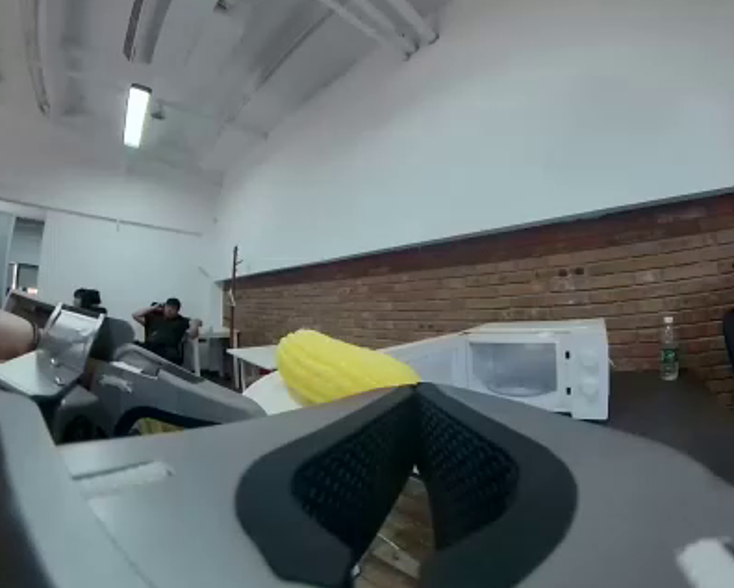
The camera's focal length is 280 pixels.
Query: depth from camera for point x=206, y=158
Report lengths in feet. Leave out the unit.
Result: 12
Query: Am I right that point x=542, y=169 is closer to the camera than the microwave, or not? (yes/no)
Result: No
